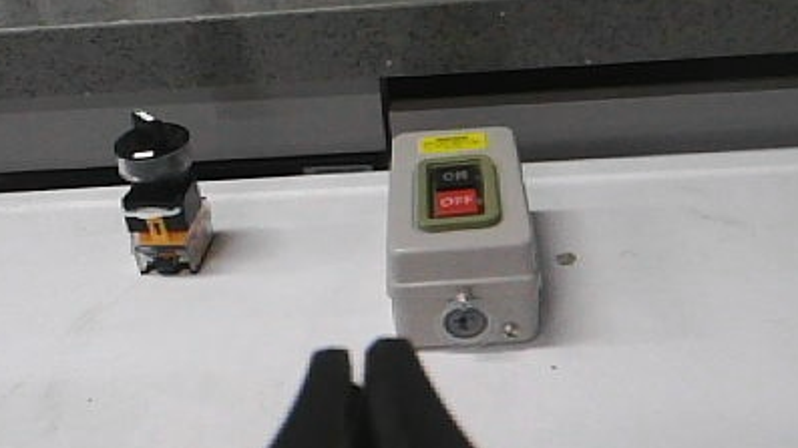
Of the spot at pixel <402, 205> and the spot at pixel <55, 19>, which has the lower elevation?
The one that's lower is the spot at pixel <402, 205>.

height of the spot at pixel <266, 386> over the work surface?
Measured up from the work surface, the spot at pixel <266, 386> is at 0.0 centimeters.

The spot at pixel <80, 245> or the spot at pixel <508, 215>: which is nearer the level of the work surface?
The one that's lower is the spot at pixel <80, 245>.

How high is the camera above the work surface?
The lens's height over the work surface is 25.6 centimeters.

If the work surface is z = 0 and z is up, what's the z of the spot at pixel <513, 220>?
Measured up from the work surface, the spot at pixel <513, 220> is at 4.9 centimeters.

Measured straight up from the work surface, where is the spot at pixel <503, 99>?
Measured up from the work surface, the spot at pixel <503, 99> is at 3.4 centimeters.

